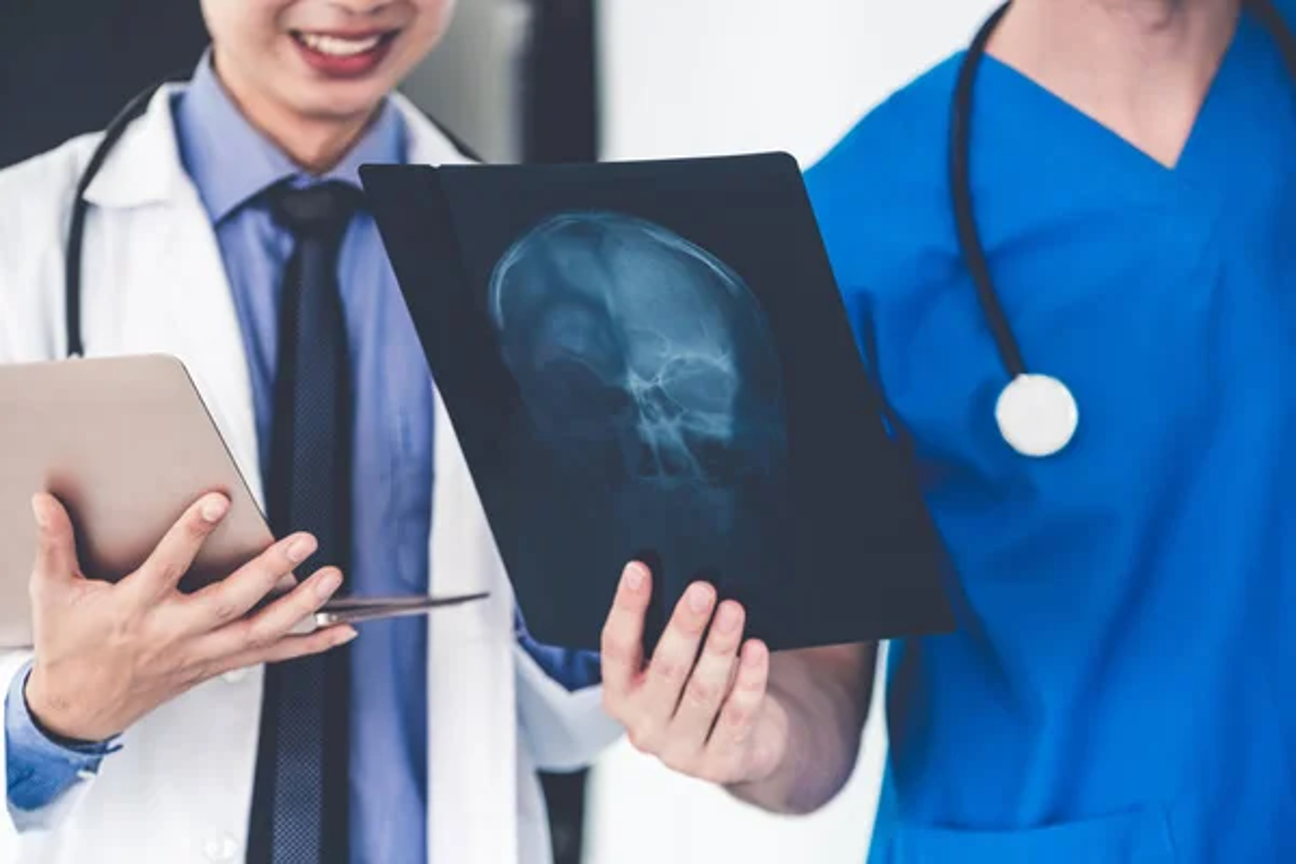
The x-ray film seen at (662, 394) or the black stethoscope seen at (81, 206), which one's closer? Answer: The x-ray film is the nearer one.
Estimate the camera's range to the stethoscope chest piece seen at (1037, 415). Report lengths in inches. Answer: Around 51.3 in.
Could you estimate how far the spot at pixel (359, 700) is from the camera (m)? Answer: The spot at pixel (359, 700) sits about 1.429 m away.
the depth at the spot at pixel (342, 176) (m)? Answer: It's about 1.462 m away.
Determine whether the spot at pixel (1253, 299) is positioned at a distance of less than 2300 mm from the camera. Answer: Yes
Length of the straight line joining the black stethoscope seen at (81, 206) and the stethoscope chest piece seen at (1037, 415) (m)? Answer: Somewhere around 0.568 m.
